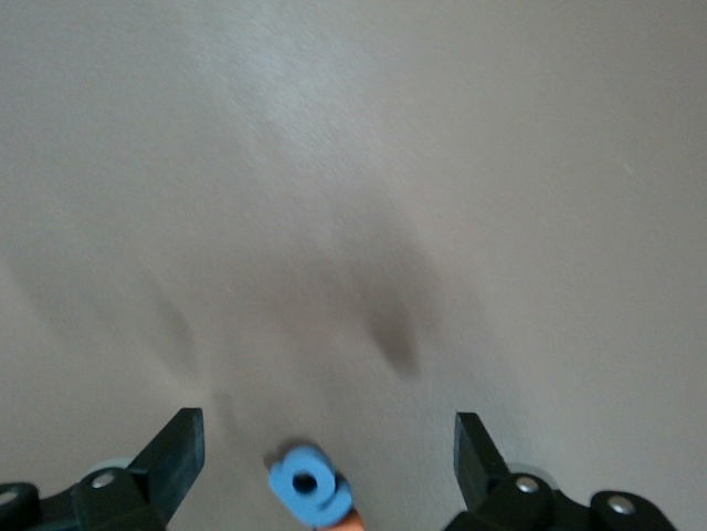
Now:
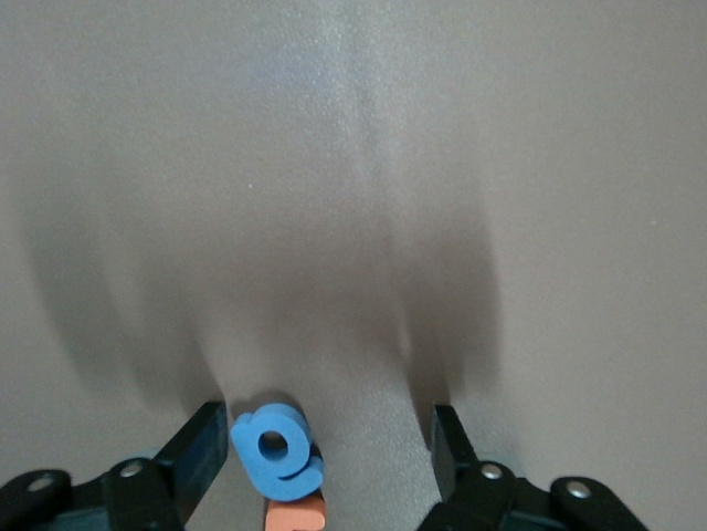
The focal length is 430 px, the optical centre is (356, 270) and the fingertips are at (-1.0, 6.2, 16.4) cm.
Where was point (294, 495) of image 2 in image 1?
[331, 517]
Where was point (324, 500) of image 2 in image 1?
[359, 514]
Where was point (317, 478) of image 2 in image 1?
[347, 499]
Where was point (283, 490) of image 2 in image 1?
[322, 517]
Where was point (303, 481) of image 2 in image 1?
[336, 505]
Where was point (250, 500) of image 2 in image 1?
out of view
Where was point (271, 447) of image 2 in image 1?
[303, 486]
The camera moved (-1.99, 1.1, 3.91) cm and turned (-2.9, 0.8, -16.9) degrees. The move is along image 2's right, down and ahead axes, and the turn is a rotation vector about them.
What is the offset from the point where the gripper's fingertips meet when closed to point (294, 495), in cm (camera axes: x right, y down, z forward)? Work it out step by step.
In image 1: (331, 517)
Lens distortion: small
With the camera's turn undone = (331, 517) rotated by (2.9, -0.8, 16.9) degrees = (260, 471)
Parallax in x = 260 − 294 = -34 px
Pixels from centre = 260 − 356 = -96 px
Depth = (focal length × move right − pixels from centre × move ahead) ÷ parallax = (430 × (-1.99) − (-96) × 3.91) ÷ (-34) = (-855.7 − (-375.36)) ÷ (-34) = -480.34 ÷ (-34) = 14.1 cm
Right of the camera = (x − centre x) × depth ÷ focal length = (294 − 356) × 14.1 ÷ 430 = -2.0 cm
Down from the camera = (y − centre y) × depth ÷ focal length = (495 − 270) × 14.1 ÷ 430 = 7.4 cm
Offset = (right, down, depth) − fingertips = (-2.0, 7.4, 14.1) − (-1.0, 6.2, 16.4) = (-1.0, 1.2, -2.3) cm
Between the fingers? yes
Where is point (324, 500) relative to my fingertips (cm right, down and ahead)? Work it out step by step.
In image 1: (359, 514)
Lens distortion: small
With the camera's turn undone = (359, 514) rotated by (2.9, -0.8, 16.9) degrees = (287, 476)
Parallax in x = 287 − 324 = -37 px
Pixels from centre = 287 − 356 = -69 px
Depth = (focal length × move right − pixels from centre × move ahead) ÷ parallax = (430 × (-1.99) − (-69) × 3.91) ÷ (-37) = (-855.7 − (-269.79)) ÷ (-37) = -585.91 ÷ (-37) = 15.8 cm
Right of the camera = (x − centre x) × depth ÷ focal length = (324 − 356) × 15.8 ÷ 430 = -1.2 cm
Down from the camera = (y − centre y) × depth ÷ focal length = (500 − 270) × 15.8 ÷ 430 = 8.5 cm
Offset = (right, down, depth) − fingertips = (-1.2, 8.5, 15.8) − (-1.0, 6.2, 16.4) = (-0.2, 2.3, -0.6) cm
Between the fingers? no
